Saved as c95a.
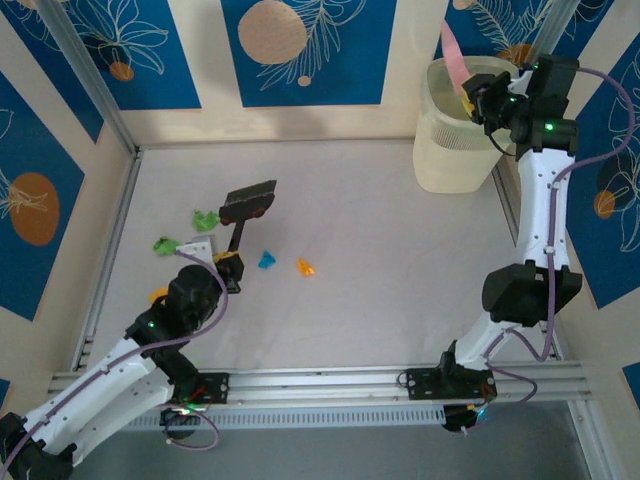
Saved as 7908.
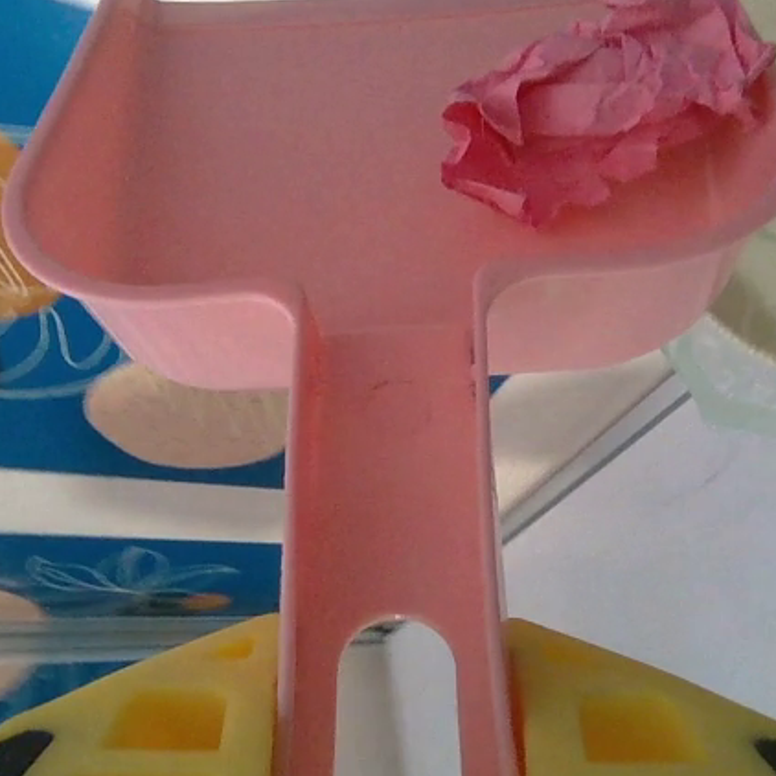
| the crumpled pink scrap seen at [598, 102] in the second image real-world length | 64 mm |
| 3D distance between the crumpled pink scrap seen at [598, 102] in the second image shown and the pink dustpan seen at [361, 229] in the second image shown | 56 mm |
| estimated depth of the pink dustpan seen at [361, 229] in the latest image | 155 mm |
